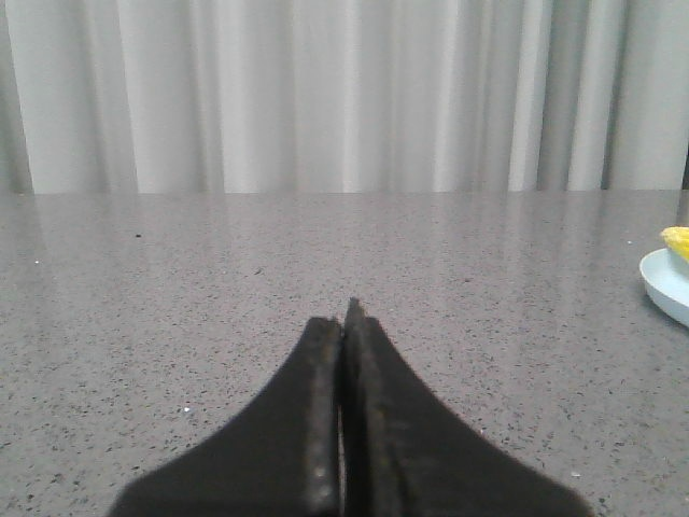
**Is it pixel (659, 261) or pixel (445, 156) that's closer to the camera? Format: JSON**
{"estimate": "pixel (659, 261)"}

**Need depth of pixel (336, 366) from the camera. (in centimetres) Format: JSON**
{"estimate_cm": 9.9}

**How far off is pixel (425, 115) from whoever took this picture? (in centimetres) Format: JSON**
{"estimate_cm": 75.4}

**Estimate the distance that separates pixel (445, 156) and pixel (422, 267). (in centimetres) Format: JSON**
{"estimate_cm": 32.3}

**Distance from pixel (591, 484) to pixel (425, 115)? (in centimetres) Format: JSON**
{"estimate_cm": 59.3}

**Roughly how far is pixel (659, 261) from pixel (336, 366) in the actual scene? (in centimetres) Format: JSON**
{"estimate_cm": 42.7}

